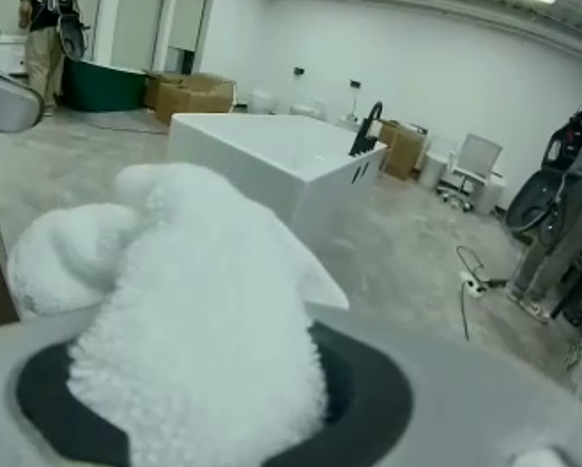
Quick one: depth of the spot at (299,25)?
418.6 cm.
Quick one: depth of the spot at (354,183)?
149.3 cm.
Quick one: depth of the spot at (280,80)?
481.8 cm.
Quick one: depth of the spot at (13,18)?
127.9 cm.
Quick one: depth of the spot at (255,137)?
164.0 cm.
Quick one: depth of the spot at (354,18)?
374.5 cm.
